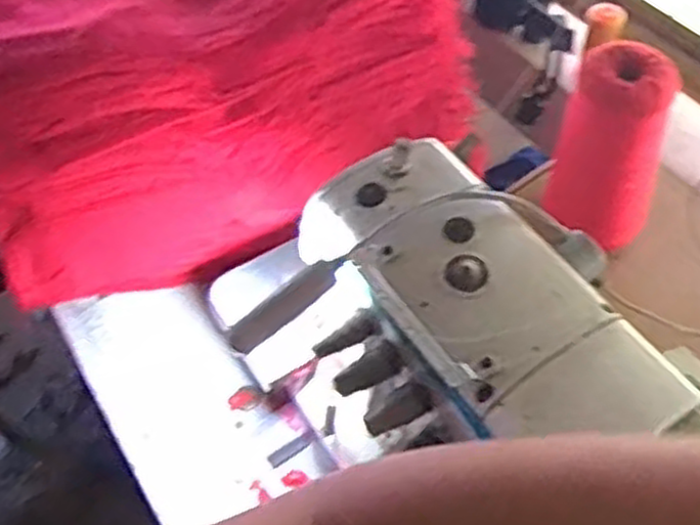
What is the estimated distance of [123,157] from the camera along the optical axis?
2.494 ft

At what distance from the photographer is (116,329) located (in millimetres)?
807

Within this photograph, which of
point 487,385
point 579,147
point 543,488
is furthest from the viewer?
point 579,147

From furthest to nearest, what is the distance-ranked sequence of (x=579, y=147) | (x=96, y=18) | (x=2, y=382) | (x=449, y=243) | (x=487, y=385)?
(x=2, y=382)
(x=96, y=18)
(x=579, y=147)
(x=449, y=243)
(x=487, y=385)

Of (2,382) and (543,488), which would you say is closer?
(543,488)

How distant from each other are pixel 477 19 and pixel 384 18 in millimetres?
402

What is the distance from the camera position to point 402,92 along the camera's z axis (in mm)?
829

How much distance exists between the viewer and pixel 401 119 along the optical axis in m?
0.835

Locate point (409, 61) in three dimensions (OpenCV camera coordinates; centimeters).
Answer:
(6.4, -21.6, 82.0)

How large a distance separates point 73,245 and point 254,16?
271mm

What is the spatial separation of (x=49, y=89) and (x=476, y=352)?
48.4 cm

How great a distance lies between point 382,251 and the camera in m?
0.518

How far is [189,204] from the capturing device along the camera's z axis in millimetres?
761

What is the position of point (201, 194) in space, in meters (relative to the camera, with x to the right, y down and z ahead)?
(-0.139, -0.066, 0.767)

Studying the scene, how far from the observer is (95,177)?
2.505ft

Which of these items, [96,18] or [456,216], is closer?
[456,216]

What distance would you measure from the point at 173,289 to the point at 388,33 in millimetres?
337

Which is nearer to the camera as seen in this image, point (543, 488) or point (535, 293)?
point (543, 488)

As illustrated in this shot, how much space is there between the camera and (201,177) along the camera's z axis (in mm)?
775

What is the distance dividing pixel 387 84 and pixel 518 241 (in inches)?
13.89

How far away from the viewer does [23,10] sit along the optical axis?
30.59 inches

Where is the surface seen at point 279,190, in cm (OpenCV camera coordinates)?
(-7.0, -7.4, 81.2)

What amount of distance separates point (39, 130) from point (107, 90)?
7.1 cm
